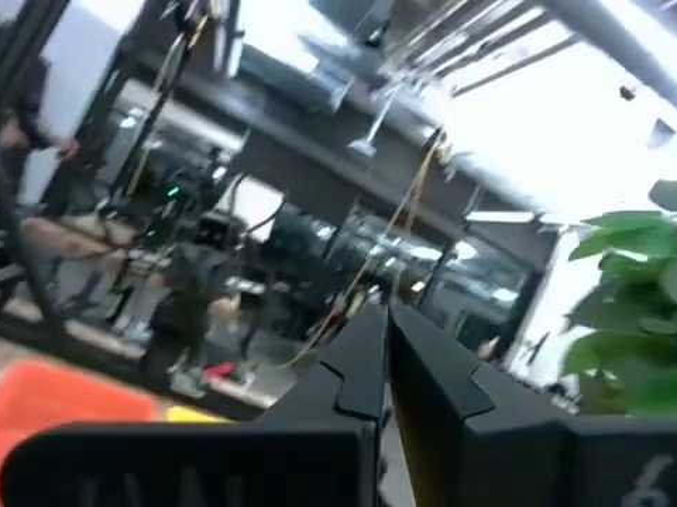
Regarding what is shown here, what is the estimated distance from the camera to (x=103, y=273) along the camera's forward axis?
1620 millimetres

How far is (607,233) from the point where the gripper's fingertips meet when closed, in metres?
0.152

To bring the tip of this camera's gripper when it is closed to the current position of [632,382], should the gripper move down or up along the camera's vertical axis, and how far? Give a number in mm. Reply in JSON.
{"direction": "down", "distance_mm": 28}

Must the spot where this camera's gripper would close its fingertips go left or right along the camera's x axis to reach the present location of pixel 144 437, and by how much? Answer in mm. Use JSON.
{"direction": "left", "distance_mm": 28}

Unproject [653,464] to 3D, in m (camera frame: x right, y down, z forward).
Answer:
(0.024, 0.016, 0.034)

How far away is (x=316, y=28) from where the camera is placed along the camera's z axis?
11.618 feet

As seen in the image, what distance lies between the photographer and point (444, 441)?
0.214ft

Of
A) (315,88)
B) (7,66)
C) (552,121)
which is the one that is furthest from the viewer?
(315,88)

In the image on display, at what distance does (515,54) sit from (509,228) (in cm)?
186.2

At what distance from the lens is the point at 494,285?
438.5cm

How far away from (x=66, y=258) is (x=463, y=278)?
3.584 meters

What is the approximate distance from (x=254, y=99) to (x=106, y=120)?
1.237 m

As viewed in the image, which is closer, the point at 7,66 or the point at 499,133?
the point at 7,66

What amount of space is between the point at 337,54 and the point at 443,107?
3.238 ft

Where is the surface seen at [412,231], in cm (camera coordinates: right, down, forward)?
(73.7, -21.8, 455.3)

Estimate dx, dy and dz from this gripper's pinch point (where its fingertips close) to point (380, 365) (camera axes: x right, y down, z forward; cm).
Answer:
(-0.7, 0.0, -3.4)

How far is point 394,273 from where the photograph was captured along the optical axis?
15.126 feet

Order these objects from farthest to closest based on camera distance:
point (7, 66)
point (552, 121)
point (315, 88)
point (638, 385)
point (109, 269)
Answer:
point (315, 88) > point (552, 121) > point (109, 269) > point (7, 66) > point (638, 385)

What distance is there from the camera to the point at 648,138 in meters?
2.863

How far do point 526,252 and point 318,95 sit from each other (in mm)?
2452

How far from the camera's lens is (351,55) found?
3.721 m

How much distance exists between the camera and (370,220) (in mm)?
4491

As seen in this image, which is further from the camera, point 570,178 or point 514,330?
point 514,330

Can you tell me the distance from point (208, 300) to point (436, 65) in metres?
3.288

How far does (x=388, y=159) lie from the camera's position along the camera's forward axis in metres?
4.416

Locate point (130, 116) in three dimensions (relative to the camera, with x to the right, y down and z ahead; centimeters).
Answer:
(-165.4, -109.5, 368.3)

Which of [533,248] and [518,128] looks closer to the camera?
[518,128]
